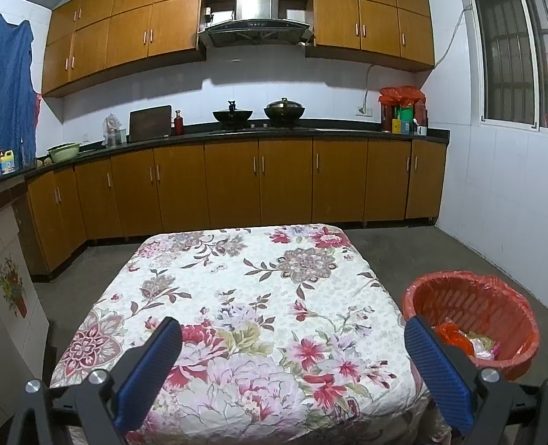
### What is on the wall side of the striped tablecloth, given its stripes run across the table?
It's floral, not striped; cabinets are behind it.

### What is the depth value of point (372, 45)?
~1.75 m

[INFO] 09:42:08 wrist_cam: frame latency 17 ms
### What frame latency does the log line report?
17 ms

### Work out which of point (141, 262) and the basket at (472, 310) is closer to the camera.
the basket at (472, 310)

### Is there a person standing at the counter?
No, nobody is there.

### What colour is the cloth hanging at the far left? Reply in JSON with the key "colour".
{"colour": "blue"}

### Estimate the camera's range to the floral cloth at (243, 310).
~0.42 m

